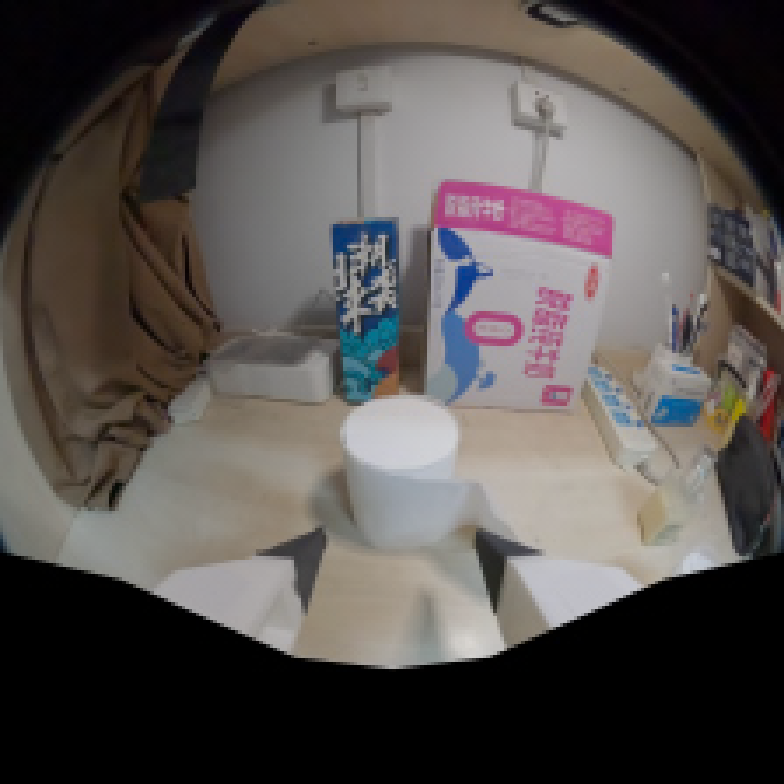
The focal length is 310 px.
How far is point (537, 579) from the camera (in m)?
0.08
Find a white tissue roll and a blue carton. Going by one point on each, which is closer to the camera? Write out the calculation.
White tissue roll: at (400, 467), depth ~ 18.0 cm
Blue carton: at (365, 309), depth ~ 33.5 cm
Depths: 18.0 < 33.5
Closer: white tissue roll
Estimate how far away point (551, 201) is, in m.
0.24
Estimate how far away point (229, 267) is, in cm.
49.8
